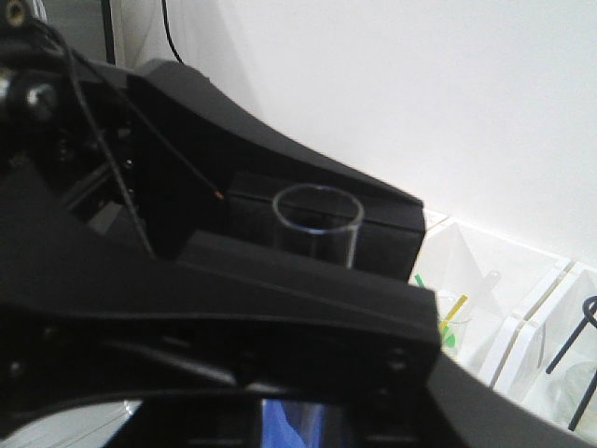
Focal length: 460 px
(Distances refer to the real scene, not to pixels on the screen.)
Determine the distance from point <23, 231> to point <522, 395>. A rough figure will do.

0.53 metres.

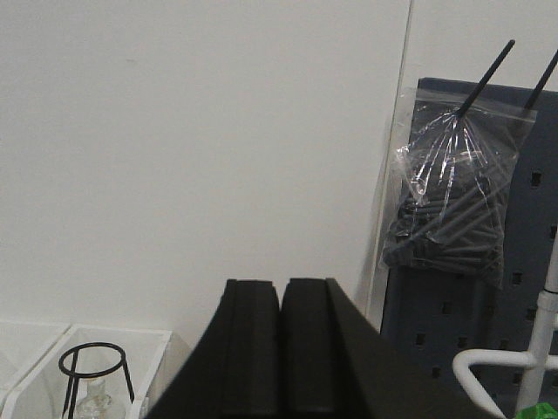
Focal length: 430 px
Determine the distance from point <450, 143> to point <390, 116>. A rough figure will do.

0.10 metres.

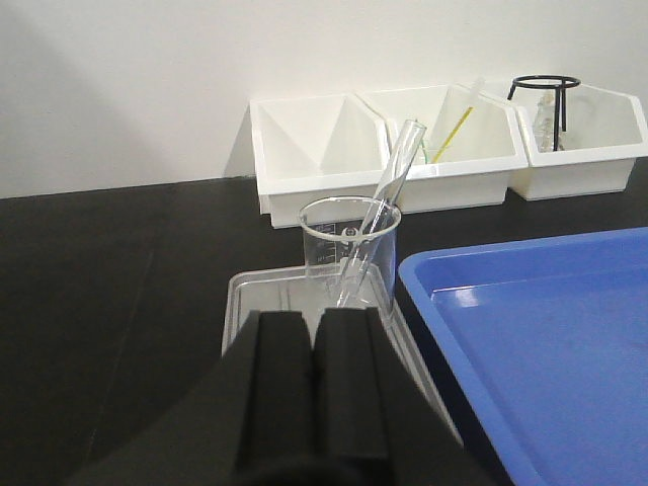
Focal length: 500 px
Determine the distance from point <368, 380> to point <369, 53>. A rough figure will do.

0.70 metres.

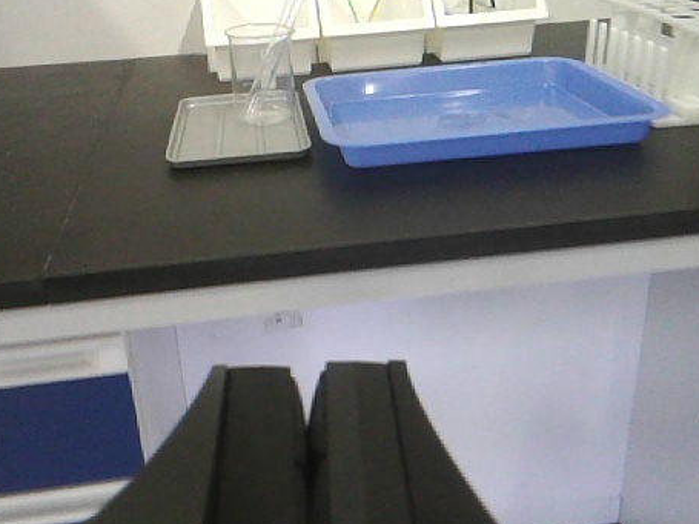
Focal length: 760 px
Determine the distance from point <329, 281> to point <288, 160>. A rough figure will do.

0.20 metres.

